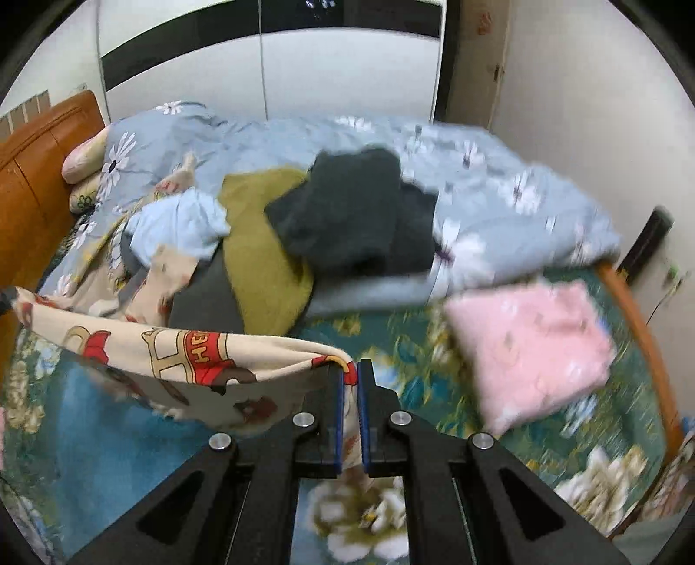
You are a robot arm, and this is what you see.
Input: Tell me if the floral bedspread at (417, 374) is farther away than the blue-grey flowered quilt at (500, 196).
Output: nope
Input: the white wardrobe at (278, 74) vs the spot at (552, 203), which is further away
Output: white wardrobe at (278, 74)
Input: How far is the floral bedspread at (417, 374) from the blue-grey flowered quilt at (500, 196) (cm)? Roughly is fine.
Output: 55
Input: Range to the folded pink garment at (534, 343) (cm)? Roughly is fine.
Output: 32
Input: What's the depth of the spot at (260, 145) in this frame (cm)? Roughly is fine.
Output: 81
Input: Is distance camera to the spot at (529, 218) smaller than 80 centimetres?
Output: yep
